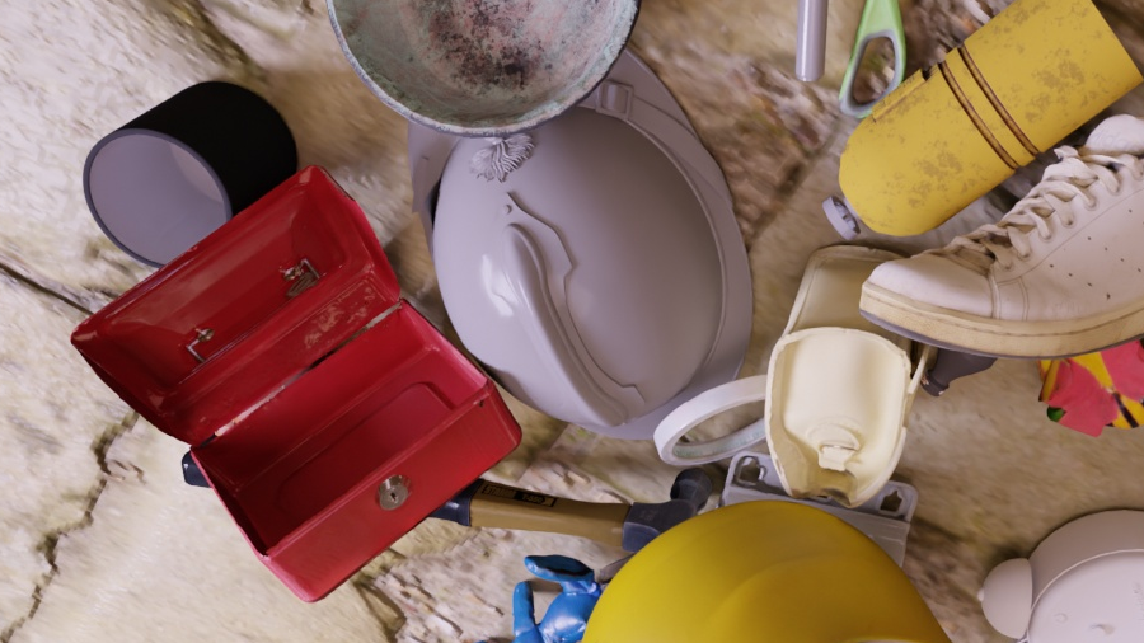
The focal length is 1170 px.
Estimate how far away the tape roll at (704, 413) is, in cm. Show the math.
Edges: (653, 436), (764, 399)
Physical size: about 7.0 cm
Size in pixels = sqrt((764 - 653)^2 + (436 - 399)^2) = 117 px
Depth = focal length * physical size / size in pixels = 1170 * 7.0 / 117 = 70.0 cm
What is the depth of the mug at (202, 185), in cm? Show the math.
Edges: (100, 225), (272, 106)
Physical size: about 11.6 cm
Size in pixels = sqrt((272 - 100)^2 + (225 - 106)^2) = 209 px
Depth = focal length * physical size / size in pixels = 1170 * 11.6 / 209 = 64.9 cm
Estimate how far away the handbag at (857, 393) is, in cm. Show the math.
Edges: (877, 248), (805, 498)
Physical size: about 14.6 cm
Size in pixels = sqrt((877 - 805)^2 + (498 - 248)^2) = 260 px
Depth = focal length * physical size / size in pixels = 1170 * 14.6 / 260 = 65.7 cm
